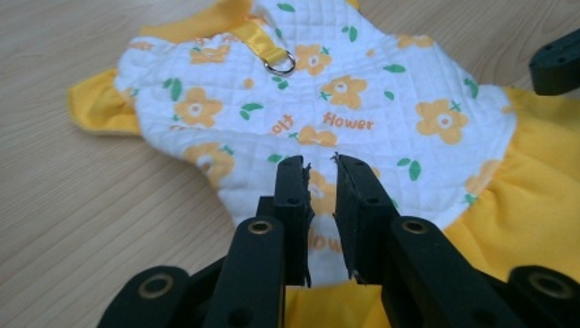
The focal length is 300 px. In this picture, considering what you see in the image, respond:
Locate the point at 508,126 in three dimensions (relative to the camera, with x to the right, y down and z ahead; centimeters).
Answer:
(12.4, -2.2, 16.8)

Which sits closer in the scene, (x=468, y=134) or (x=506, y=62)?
(x=468, y=134)

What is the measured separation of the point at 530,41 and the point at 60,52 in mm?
379

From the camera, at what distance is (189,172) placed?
0.585 ft

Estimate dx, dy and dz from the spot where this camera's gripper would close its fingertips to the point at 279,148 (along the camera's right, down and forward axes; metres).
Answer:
(-0.015, -0.016, 0.046)

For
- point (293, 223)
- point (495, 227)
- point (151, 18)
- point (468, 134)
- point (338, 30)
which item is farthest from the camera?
point (151, 18)

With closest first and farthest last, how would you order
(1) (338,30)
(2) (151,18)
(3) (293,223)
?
(3) (293,223), (1) (338,30), (2) (151,18)

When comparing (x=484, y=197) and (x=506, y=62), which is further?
(x=506, y=62)

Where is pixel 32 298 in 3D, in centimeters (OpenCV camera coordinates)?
(-12.4, 6.5, 14.2)

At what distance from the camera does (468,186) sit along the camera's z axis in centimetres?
15.2

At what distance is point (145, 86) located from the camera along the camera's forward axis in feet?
0.652

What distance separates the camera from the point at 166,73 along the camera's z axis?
0.200 m

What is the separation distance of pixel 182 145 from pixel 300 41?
0.407 feet

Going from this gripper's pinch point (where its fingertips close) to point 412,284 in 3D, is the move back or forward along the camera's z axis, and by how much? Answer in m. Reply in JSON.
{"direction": "back", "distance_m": 0.055}

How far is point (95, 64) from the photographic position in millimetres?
231

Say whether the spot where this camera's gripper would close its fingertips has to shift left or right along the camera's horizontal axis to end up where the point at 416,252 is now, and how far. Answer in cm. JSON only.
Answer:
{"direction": "right", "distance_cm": 1.7}

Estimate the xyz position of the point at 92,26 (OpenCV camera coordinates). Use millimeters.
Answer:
(-173, -120, 257)

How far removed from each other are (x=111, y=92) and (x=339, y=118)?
0.153 m

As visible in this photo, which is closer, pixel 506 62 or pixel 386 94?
pixel 386 94

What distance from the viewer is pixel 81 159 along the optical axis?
0.605 feet

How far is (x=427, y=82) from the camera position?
0.187 meters

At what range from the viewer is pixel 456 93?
181mm

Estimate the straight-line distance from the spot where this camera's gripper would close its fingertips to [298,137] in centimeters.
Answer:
6.7

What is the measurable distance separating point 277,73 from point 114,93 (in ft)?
0.364

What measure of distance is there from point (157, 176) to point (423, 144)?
0.513ft

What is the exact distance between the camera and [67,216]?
164mm

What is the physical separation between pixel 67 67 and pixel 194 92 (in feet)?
0.395
